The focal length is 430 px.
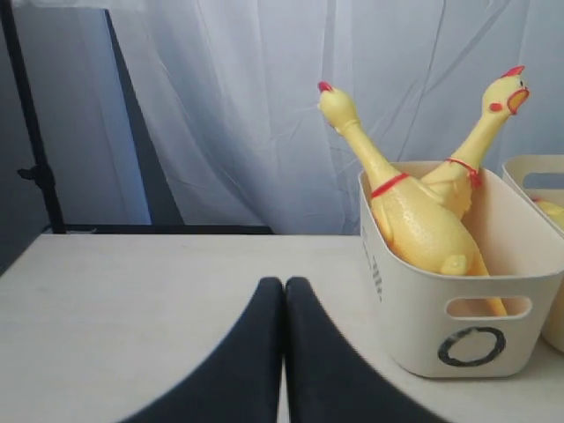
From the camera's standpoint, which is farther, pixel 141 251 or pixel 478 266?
pixel 141 251

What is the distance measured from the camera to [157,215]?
113.5 cm

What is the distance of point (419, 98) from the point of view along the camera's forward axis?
0.732 meters

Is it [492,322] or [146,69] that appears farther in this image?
[146,69]

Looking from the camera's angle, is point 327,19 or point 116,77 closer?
point 327,19

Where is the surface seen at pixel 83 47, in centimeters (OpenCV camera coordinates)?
(-41.0, -30.0, 91.1)

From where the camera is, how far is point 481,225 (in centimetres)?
58.2

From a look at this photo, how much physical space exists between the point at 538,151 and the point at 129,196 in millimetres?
922

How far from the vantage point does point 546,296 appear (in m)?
0.409

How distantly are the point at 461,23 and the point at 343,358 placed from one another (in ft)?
2.317

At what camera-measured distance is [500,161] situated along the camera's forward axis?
2.543ft

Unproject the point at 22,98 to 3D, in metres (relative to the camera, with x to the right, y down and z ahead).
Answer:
(-0.423, -0.153, 0.718)

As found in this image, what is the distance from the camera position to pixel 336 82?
732 millimetres

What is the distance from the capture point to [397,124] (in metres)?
0.759

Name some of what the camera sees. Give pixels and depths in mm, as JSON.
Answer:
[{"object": "dark stand", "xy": [34, 167], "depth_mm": 769}]

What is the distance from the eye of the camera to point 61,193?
1.076 meters

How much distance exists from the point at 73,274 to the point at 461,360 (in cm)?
52.0

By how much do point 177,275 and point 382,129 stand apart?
1.393ft
